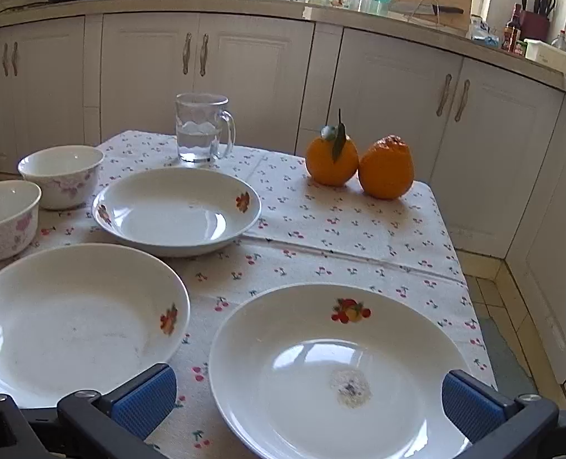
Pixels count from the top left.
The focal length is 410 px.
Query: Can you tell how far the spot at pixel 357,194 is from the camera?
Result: 60.5 centimeters
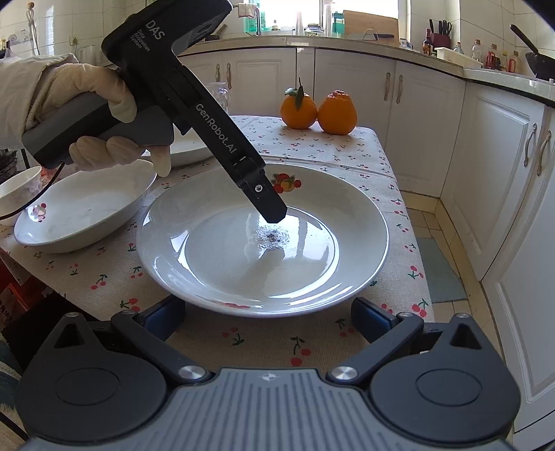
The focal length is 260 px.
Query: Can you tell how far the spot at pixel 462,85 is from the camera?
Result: 80.5 centimeters
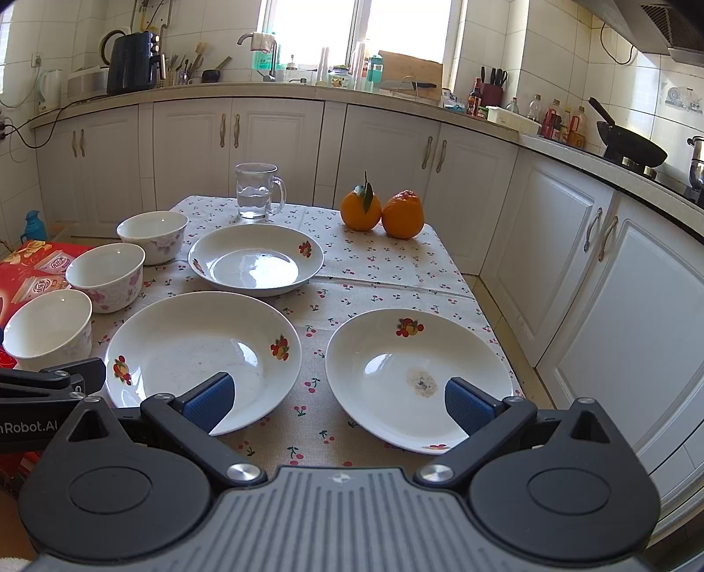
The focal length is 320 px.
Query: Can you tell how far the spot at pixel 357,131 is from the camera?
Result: 117.1 centimeters
